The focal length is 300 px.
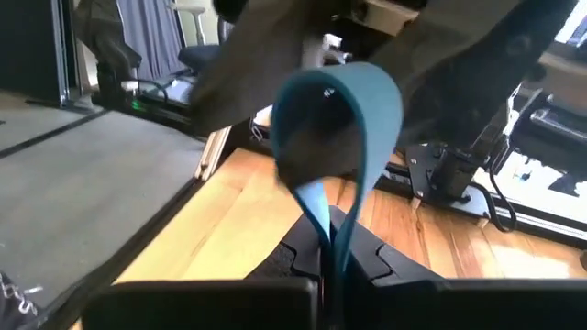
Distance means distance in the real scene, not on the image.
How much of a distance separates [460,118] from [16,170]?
6.570 ft

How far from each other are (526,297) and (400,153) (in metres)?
0.594

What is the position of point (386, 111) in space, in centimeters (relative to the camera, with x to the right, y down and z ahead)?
(1.9, -1.1, 6.4)

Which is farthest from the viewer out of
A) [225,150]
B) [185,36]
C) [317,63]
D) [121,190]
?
[185,36]

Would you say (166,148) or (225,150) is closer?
(225,150)

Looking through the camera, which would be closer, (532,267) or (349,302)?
(349,302)

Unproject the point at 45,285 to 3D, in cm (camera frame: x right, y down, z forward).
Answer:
(-89.0, 42.4, 102.9)

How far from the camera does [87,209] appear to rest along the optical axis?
53.17 inches

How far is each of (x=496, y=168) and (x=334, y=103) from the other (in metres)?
0.470

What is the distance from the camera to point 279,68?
0.097 metres

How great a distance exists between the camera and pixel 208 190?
1.345 ft

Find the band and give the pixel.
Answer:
(341,128)

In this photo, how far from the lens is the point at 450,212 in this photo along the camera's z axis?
18.99 inches

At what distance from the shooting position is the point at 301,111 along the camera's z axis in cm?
6.4

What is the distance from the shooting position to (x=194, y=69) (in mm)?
2024

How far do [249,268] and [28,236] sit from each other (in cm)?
135.5

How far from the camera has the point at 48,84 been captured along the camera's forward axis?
203.8 centimetres

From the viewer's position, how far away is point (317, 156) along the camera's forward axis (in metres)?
0.067
